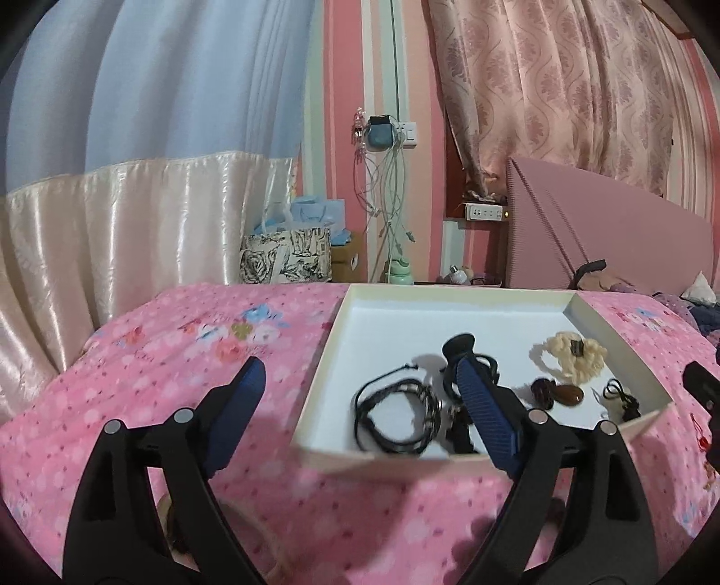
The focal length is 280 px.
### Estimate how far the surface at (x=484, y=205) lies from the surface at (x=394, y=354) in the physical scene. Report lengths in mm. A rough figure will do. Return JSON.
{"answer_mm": 851}

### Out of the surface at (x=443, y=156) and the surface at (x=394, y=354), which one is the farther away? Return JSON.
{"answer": "surface at (x=443, y=156)"}

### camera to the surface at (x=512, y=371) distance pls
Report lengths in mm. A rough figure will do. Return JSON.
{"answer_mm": 235}

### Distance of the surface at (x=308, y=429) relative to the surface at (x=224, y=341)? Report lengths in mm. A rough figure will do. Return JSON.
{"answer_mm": 157}

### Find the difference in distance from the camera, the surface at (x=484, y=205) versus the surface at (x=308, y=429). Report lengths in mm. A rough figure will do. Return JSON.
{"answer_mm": 748}

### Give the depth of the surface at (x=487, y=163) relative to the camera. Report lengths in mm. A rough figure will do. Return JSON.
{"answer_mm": 902}

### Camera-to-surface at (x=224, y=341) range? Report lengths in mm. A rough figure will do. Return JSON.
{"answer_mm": 272}

